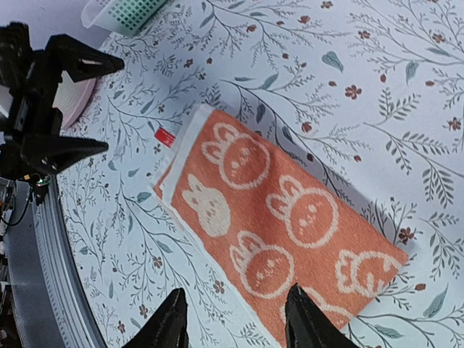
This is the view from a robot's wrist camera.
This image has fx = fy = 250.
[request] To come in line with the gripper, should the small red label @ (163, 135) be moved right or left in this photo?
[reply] Right.
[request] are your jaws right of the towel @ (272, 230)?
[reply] No.
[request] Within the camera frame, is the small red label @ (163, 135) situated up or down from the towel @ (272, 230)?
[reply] Up.
